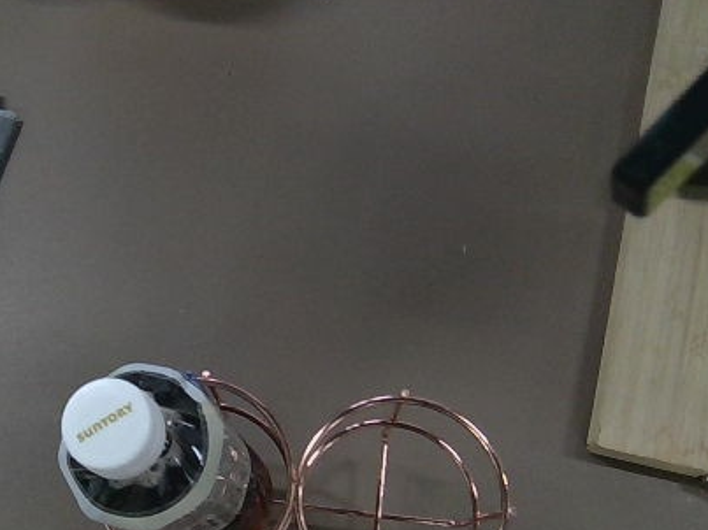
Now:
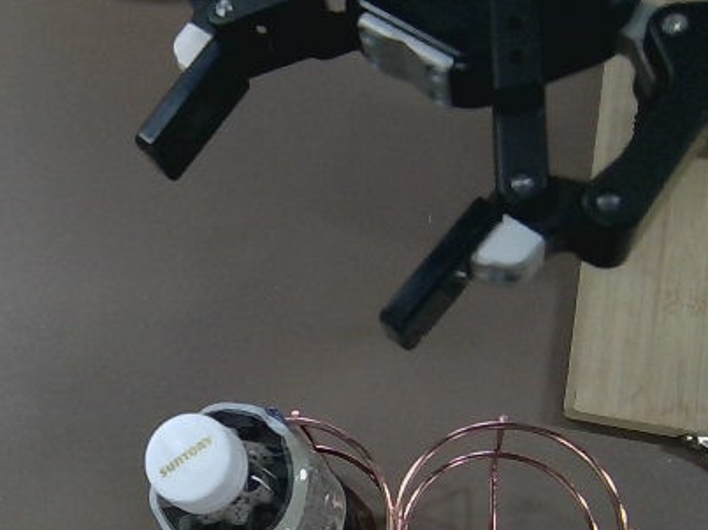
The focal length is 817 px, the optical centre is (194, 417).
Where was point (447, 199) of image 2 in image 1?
[482, 231]
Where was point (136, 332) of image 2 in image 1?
[171, 345]
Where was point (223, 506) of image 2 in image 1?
moved
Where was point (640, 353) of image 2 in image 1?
[665, 393]
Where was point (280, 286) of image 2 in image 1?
[314, 308]
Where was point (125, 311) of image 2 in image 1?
[161, 324]
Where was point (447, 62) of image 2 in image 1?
moved
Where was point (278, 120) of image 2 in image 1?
[320, 144]
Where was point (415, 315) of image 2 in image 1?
moved
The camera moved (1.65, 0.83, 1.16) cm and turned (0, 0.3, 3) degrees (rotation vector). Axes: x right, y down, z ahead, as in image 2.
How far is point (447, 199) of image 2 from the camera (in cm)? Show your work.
Same point in image 1: (482, 231)
Lens distortion: small
With the camera's turn undone = (482, 231) rotated by (0, -0.3, -3) degrees = (467, 217)
Disparity in x = 467 - 447 = 20 px
Pixels from centre = 467 - 194 = 273 px
Depth = (focal length * move right - pixels from centre * move ahead) / disparity = (817 * 1.65 - 273 * 1.16) / 20 = (1348.05 - 316.68) / 20 = 1031.37 / 20 = 51.6 cm
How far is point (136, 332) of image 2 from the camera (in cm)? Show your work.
Same point in image 1: (171, 345)
Lens distortion: small
With the camera's turn undone = (171, 345) rotated by (0, -0.3, -3) degrees = (163, 346)
Disparity in x = 163 - 136 = 27 px
Pixels from centre = 163 - 194 = -31 px
Depth = (focal length * move right - pixels from centre * move ahead) / disparity = (817 * 1.65 - (-31) * 1.16) / 27 = (1348.05 - (-35.96)) / 27 = 1384.01 / 27 = 51.3 cm
